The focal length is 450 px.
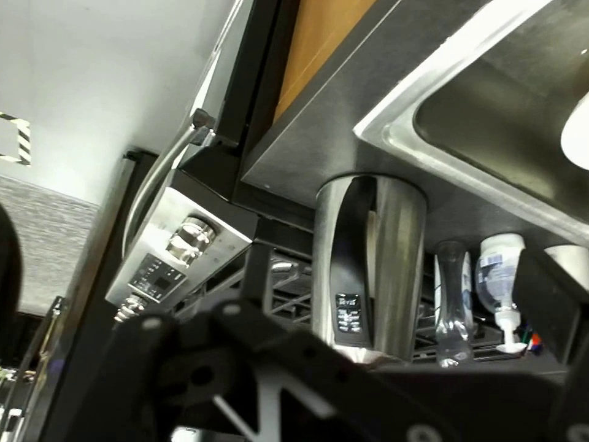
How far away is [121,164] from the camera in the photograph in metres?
2.35

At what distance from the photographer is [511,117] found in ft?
1.88

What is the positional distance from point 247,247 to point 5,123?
219.5 cm

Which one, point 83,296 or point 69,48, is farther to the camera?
point 83,296

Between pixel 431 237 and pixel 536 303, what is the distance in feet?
1.87

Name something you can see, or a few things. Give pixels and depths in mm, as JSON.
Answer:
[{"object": "kettle", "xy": [397, 269], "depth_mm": 524}]

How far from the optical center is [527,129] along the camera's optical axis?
1.902 feet

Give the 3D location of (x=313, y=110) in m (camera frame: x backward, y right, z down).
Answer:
(-0.488, 0.021, -0.120)

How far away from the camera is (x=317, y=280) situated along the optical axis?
0.58 metres

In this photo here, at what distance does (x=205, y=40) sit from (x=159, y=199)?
1.15m

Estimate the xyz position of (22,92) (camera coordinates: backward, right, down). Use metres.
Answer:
(-2.033, -1.194, -0.566)

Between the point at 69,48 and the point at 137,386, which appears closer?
the point at 137,386

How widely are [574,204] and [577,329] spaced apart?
1.792 ft

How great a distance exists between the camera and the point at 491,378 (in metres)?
0.09

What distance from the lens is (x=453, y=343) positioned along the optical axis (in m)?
0.64

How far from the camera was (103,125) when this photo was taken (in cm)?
217.8

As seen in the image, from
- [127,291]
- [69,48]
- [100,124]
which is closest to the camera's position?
[127,291]

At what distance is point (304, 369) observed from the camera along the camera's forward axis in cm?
8.6
